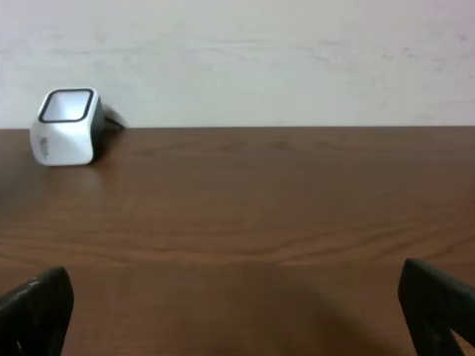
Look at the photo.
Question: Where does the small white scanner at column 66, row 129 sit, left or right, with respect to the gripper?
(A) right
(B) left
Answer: B

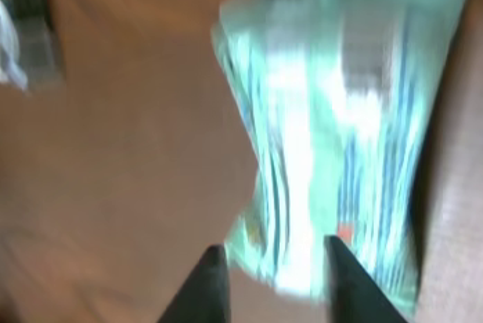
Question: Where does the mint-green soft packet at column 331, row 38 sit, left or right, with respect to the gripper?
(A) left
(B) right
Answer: B

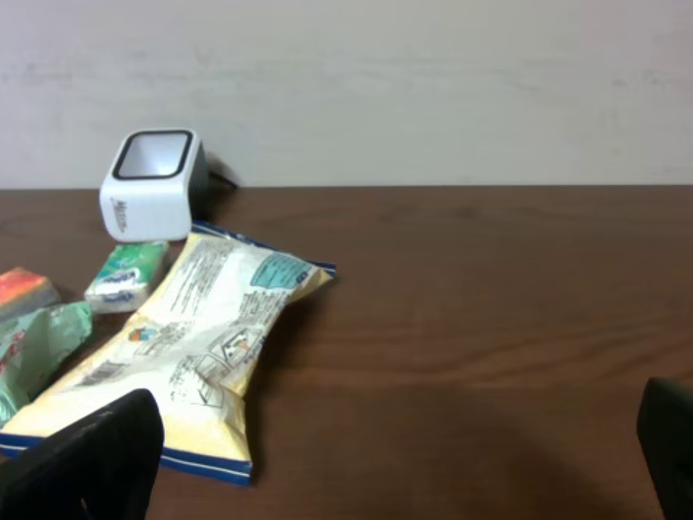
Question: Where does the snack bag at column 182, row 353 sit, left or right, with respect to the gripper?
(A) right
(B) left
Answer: B

